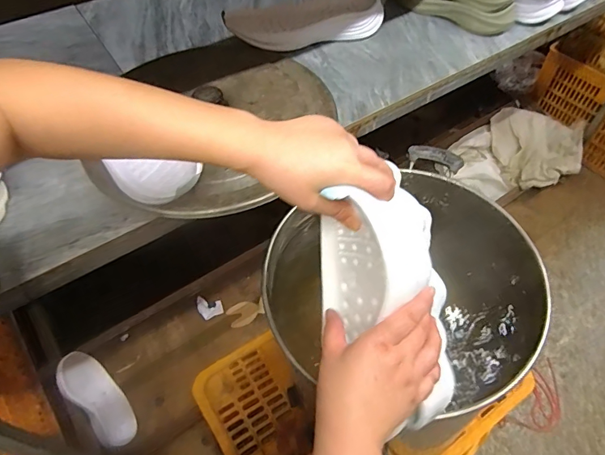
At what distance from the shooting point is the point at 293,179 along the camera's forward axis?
34.4cm

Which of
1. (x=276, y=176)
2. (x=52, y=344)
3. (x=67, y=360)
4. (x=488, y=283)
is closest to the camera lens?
(x=276, y=176)

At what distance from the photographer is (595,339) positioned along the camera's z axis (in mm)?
1401

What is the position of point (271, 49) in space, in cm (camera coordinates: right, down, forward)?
(-5.8, -33.5, 78.3)

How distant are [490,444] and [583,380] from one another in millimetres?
391

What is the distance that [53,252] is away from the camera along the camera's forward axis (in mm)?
538

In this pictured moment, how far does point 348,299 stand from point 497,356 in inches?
11.42

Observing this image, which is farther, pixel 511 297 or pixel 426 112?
pixel 426 112

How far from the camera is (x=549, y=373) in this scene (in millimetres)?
1352

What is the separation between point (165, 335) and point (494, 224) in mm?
1174

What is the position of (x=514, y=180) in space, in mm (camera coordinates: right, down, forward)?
(869, -193, 1693)

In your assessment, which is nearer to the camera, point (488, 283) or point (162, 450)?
point (488, 283)

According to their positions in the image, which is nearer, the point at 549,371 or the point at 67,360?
the point at 67,360

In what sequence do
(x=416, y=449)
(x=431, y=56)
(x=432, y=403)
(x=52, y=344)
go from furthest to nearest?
(x=52, y=344), (x=416, y=449), (x=431, y=56), (x=432, y=403)

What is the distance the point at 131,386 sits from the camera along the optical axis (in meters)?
1.386

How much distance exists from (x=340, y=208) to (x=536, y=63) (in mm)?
2001

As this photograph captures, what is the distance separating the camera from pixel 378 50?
2.599 ft

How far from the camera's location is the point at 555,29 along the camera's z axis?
853 mm

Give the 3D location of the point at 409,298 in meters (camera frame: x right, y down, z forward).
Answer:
(0.094, 0.062, 0.372)

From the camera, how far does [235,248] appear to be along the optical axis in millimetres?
1699

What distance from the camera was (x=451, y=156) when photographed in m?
0.712

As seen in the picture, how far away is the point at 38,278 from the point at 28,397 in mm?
812

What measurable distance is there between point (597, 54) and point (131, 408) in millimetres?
2089
